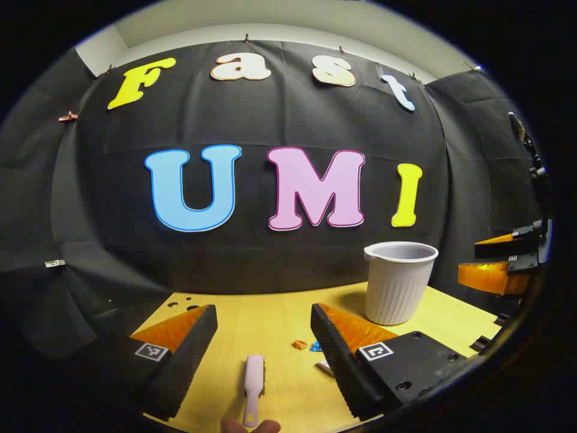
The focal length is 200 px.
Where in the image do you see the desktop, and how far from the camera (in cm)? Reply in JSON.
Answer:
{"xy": [276, 319], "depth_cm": 52.4}

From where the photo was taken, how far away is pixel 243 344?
0.39 meters

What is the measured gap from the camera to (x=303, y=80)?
628 mm

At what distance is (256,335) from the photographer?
0.44 metres

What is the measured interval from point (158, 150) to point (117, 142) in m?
0.21

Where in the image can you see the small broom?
(253, 385)

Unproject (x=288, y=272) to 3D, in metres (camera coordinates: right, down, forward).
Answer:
(0.003, 0.224, 0.650)

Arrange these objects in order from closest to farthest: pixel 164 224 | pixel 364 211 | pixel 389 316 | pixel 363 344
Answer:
pixel 363 344, pixel 389 316, pixel 164 224, pixel 364 211

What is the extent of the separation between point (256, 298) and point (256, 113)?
29.80 inches

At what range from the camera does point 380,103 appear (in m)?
0.70

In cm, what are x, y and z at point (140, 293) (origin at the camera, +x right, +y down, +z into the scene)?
(-54.0, 33.2, 50.6)

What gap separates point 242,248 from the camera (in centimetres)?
59.3

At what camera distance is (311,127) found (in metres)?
0.61

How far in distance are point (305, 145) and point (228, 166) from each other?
0.26 metres

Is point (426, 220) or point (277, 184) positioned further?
point (426, 220)

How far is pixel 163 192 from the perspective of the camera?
1.656ft

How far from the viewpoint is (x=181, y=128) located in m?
0.50

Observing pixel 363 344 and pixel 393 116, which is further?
pixel 393 116

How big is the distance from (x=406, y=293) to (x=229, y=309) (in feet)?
1.81
